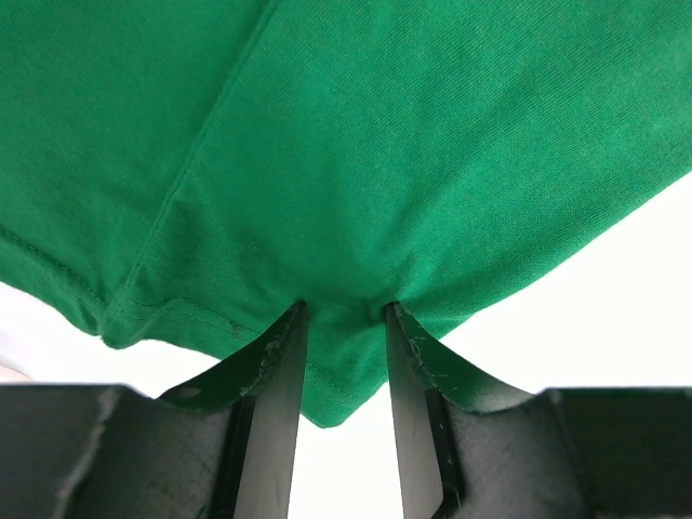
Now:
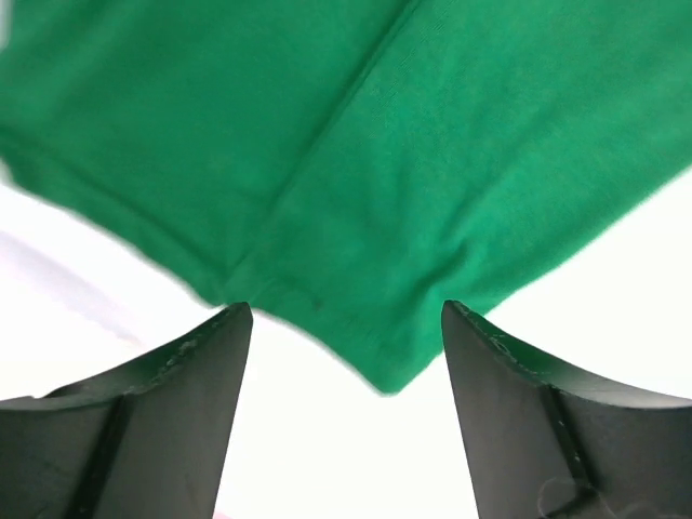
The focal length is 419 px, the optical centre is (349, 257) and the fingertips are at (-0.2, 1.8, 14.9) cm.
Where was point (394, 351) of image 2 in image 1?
[334, 377]
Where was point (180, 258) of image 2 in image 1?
[40, 278]
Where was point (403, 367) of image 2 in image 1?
[346, 394]
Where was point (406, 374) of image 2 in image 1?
[349, 403]
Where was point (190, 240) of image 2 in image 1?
[48, 253]
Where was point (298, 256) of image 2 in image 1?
[201, 273]
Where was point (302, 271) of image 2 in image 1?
[209, 291]
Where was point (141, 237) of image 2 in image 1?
out of view
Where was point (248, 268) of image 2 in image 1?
[131, 290]
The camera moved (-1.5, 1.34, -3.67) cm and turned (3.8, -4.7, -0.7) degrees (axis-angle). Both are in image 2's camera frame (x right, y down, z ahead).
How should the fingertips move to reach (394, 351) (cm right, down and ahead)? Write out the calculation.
Match in image 1: (334, 377)
Lens distortion: small
Without the rotation = (334, 377) rotated by (-3.8, 4.7, 0.7) degrees = (367, 408)
Shift in y = 408 - 351 = 57 px
Pixels from centre = 408 - 257 = 151 px
Depth = (focal length * move down - pixels from centre * move ahead) / shift = (419 * 1.34 - 151 * (-3.67)) / 57 = (561.46 - (-554.17)) / 57 = 1115.63 / 57 = 19.6 cm
Right of the camera = (x - centre x) * depth / focal length = (394 - 349) * 19.6 / 419 = 2.1 cm
Down from the camera = (y - centre y) * depth / focal length = (351 - 257) * 19.6 / 419 = 4.4 cm
Offset = (right, down, depth) - fingertips = (2.1, 4.4, 19.6) - (-0.2, 1.8, 14.9) = (2.3, 2.6, 4.7) cm
Between the fingers? no
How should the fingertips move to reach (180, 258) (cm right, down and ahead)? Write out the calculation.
Match in image 1: (40, 278)
Lens distortion: small
Without the rotation = (40, 278) rotated by (-3.8, 4.7, 0.7) degrees = (88, 301)
Shift in x = 88 - 180 = -92 px
Pixels from centre = 88 - 349 = -261 px
Depth = (focal length * move right - pixels from centre * move ahead) / shift = (419 * (-1.5) - (-261) * (-3.67)) / (-92) = (-628.5 - 957.87) / (-92) = -1586.37 / (-92) = 17.2 cm
Right of the camera = (x - centre x) * depth / focal length = (180 - 349) * 17.2 / 419 = -6.9 cm
Down from the camera = (y - centre y) * depth / focal length = (258 - 257) * 17.2 / 419 = 0.0 cm
Offset = (right, down, depth) - fingertips = (-6.9, 0.0, 17.2) - (-0.2, 1.8, 14.9) = (-6.7, -1.8, 2.3) cm
Between the fingers? no
